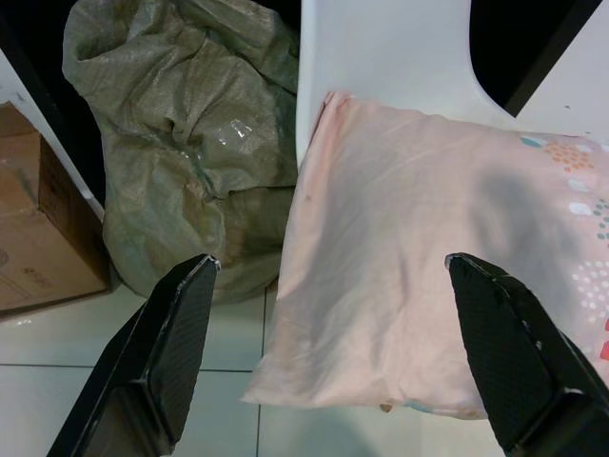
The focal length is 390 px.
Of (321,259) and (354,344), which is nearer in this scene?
(354,344)

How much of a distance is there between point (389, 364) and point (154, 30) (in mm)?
469

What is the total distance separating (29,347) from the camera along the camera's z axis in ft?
2.694

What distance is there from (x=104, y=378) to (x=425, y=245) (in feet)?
1.164

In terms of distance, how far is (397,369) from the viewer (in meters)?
0.350

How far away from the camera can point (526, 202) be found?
0.422m

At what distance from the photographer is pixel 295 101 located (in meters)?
0.541

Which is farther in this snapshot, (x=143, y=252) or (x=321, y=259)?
(x=143, y=252)

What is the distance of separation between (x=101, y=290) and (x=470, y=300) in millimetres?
906

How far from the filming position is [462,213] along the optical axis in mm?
407

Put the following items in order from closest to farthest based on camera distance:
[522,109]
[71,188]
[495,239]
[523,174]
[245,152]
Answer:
[495,239] → [523,174] → [245,152] → [522,109] → [71,188]

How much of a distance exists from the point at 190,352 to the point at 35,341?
95.6cm

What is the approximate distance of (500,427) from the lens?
81mm

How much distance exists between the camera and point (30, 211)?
0.591 m

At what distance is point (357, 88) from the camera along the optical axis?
0.556 metres

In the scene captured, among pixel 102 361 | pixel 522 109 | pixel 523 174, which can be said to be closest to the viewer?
pixel 102 361

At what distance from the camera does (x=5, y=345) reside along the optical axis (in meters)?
0.818

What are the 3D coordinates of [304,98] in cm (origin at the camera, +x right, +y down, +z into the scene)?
(-0.5, -15.2, 45.3)

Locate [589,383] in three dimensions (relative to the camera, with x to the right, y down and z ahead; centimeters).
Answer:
(4.6, 2.6, 6.3)

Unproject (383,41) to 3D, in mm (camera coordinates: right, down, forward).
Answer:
(107, -266, 547)

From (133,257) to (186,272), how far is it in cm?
64.1

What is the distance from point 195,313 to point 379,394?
0.306 metres
